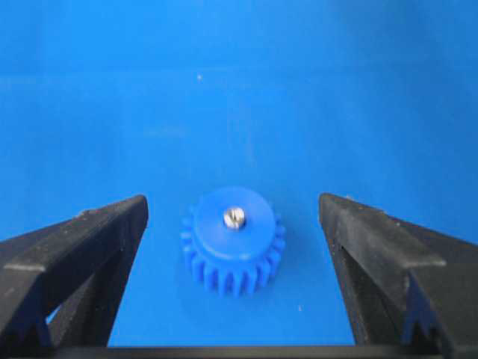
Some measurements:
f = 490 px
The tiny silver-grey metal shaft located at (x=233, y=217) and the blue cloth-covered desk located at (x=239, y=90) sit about 0.14 metres from each other.
